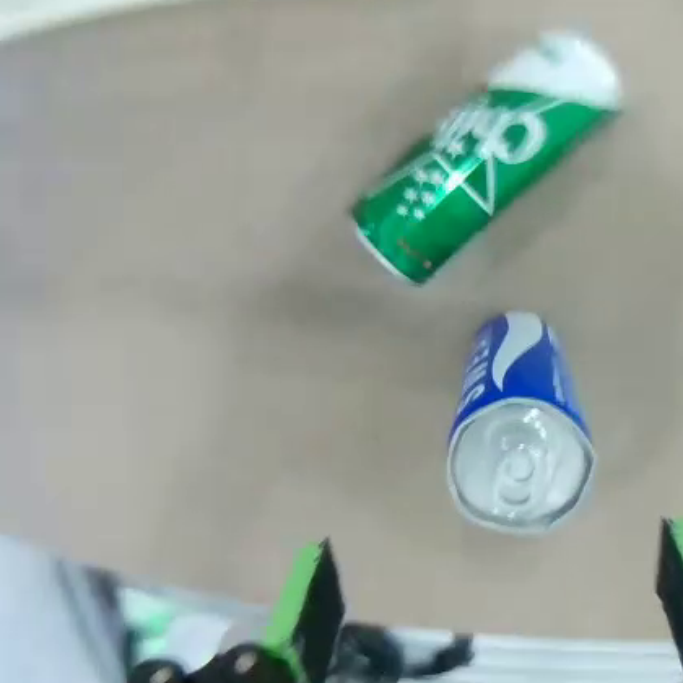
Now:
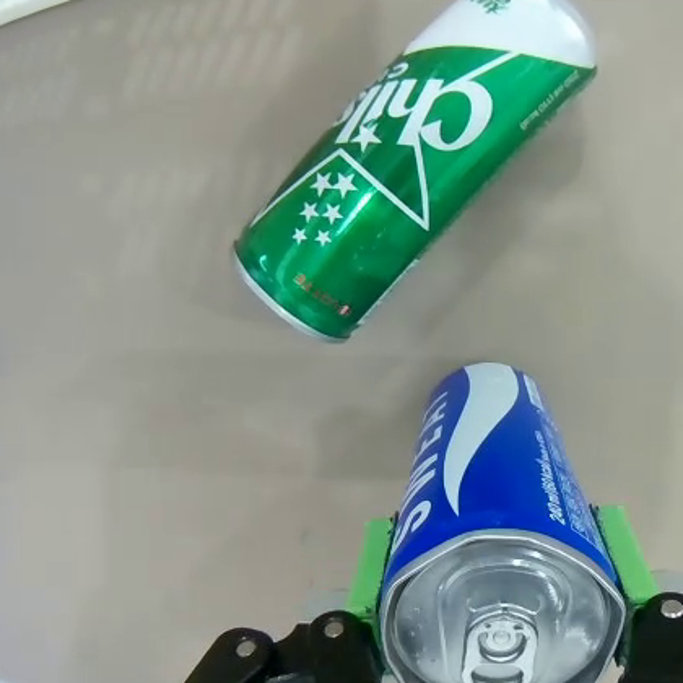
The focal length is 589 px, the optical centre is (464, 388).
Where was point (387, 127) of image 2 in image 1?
[471, 144]
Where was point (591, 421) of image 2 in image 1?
[598, 363]
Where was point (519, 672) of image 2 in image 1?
[528, 494]
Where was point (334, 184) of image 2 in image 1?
[429, 178]
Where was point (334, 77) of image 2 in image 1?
[430, 90]
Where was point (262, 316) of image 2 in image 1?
[362, 261]
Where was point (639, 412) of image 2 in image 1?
[635, 360]
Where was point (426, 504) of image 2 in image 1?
[481, 386]
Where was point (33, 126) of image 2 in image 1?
[180, 95]
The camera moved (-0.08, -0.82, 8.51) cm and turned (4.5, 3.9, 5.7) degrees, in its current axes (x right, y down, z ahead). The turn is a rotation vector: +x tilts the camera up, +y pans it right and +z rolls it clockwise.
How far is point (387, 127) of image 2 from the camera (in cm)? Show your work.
In image 1: (471, 144)
Lens distortion: too large to triangulate
Depth ≈ 16.1 cm
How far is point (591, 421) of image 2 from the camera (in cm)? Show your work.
In image 1: (598, 363)
Lens distortion: small
With the camera's turn undone = (598, 363) rotated by (-4.5, -3.9, -5.7) degrees = (556, 398)
Disparity in x = 556 - 591 = -35 px
Pixels from centre = 556 - 464 = 92 px
Depth = (focal length × move right - pixels from centre × move ahead) / disparity = (589 × (-0.08) - 92 × 8.51) / (-35) = (-47.12 - 782.92) / (-35) = -830.04 / (-35) = 23.7 cm
